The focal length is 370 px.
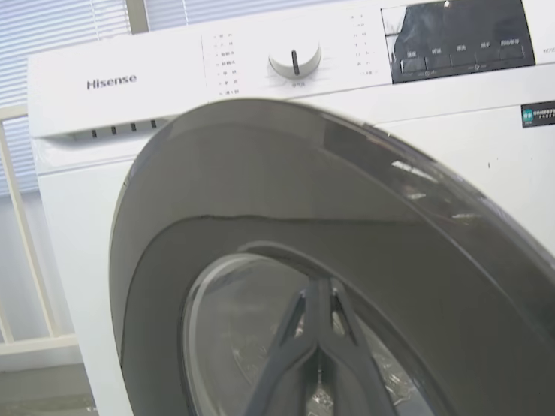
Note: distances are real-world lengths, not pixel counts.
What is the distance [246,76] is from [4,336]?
1501 millimetres

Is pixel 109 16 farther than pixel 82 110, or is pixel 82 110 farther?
pixel 109 16

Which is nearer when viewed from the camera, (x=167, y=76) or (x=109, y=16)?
(x=167, y=76)

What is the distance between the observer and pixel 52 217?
0.43m

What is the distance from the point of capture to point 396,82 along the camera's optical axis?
1.228 ft

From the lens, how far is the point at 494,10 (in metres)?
0.36

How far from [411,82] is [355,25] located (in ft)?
0.28

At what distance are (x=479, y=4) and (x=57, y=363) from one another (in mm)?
1848

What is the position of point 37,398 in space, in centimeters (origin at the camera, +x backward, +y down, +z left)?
(-134.9, 66.2, 82.6)

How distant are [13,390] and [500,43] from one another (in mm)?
1793

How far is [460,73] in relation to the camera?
364mm

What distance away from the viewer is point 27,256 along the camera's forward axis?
134.7cm

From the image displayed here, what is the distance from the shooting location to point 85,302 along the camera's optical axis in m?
0.43

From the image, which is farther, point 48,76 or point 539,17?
point 48,76

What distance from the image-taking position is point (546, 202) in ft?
1.13

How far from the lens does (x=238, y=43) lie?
0.41 metres

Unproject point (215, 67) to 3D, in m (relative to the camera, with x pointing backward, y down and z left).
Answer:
(-0.408, -0.147, 0.063)

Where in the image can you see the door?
(449, 261)
